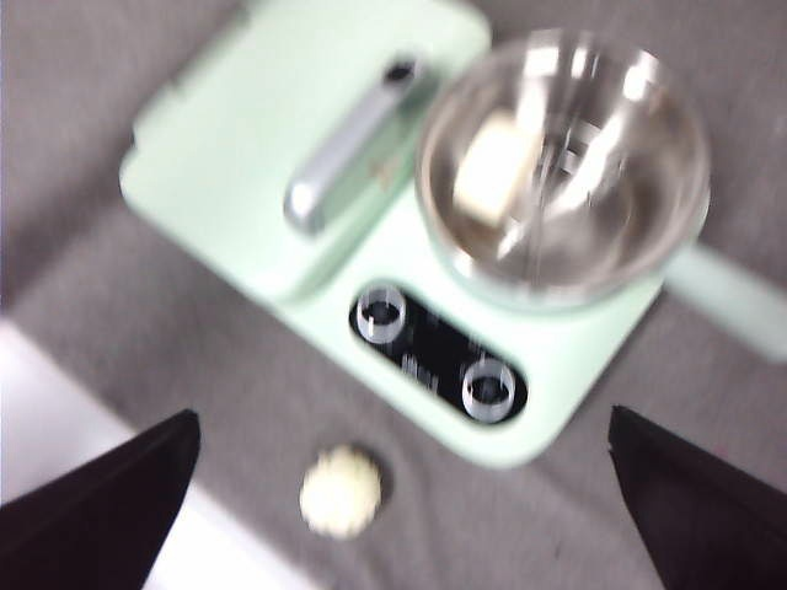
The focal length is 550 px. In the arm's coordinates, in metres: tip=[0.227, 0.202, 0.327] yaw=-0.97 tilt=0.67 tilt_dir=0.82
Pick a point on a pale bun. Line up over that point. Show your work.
Pale bun: pixel (341, 491)
Spot straight below the gripper: (465, 446)
Offset right in the picture ~ -0.088 m
Offset up in the picture ~ -0.031 m
Picture right, in the arm's axes = (cos(yaw), sin(yaw)) = (cos(-0.97), sin(-0.97)) = (0.565, -0.825)
Picture up, in the arm's axes = (-sin(yaw), cos(yaw)) = (0.825, 0.565)
Move = offset right * picture right + offset up * picture up = -0.088 * (0.565, -0.825) + (-0.031) * (0.825, 0.565) = (-0.075, 0.055) m
Target = tip + move = (0.227, 0.202) + (-0.075, 0.055) = (0.152, 0.257) m
Distance to move = sqrt((-0.075)**2 + 0.055**2) = 0.093 m
Lined up before moving (within 0.02 m)? 0.093 >= 0.02, so no
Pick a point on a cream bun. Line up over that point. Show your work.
Cream bun: pixel (498, 167)
Spot straight below the gripper: (465, 446)
Offset right in the picture ~ 0.026 m
Offset up in the picture ~ 0.153 m
Picture right, in the arm's axes = (cos(yaw), sin(yaw)) = (cos(-0.97), sin(-0.97)) = (0.565, -0.825)
Picture up, in the arm's axes = (-sin(yaw), cos(yaw)) = (0.825, 0.565)
Move = offset right * picture right + offset up * picture up = 0.026 * (0.565, -0.825) + 0.153 * (0.825, 0.565) = (0.141, 0.065) m
Target = tip + move = (0.227, 0.202) + (0.141, 0.065) = (0.368, 0.267) m
Distance to move = sqrt(0.141**2 + 0.065**2) = 0.155 m
Lined up before moving (within 0.02 m)? 0.155 >= 0.02, so no
